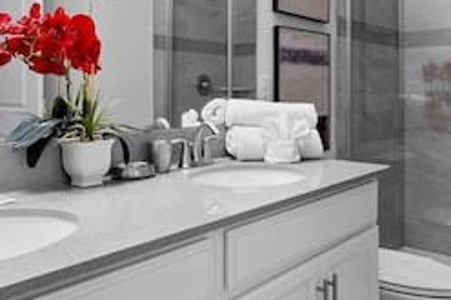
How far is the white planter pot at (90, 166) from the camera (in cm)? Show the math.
Edge pixels: (61, 162), (112, 162)
Physical size ≈ 13.0 cm
Size in the image = 112 - 61 = 51 px
Focal length ≈ 480 px
Depth = focal length * physical size / size in the image = 480 * 13.0 / 51 = 122.4 cm
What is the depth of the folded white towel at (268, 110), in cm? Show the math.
Edge pixels: (222, 113), (317, 111)
Physical size ≈ 34.7 cm
Size in the image = sqrt((317 - 222)^2 + (113 - 111)^2) = 95 px
Depth = focal length * physical size / size in the image = 480 * 34.7 / 95 = 175.3 cm
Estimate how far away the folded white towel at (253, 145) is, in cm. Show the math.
Edge pixels: (225, 143), (322, 143)
Physical size ≈ 35.3 cm
Size in the image = 322 - 225 = 97 px
Depth = focal length * physical size / size in the image = 480 * 35.3 / 97 = 174.7 cm
